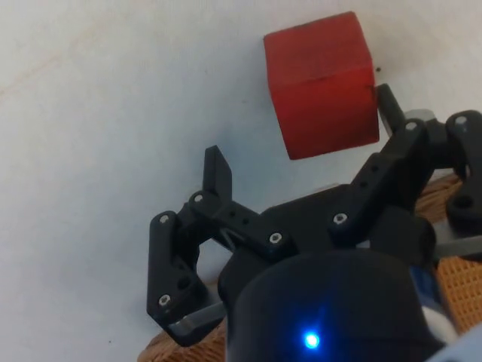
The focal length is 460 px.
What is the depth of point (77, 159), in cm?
30.6
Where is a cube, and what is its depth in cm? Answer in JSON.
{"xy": [321, 82], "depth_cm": 19.9}
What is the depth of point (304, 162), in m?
0.314
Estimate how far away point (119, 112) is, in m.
0.279
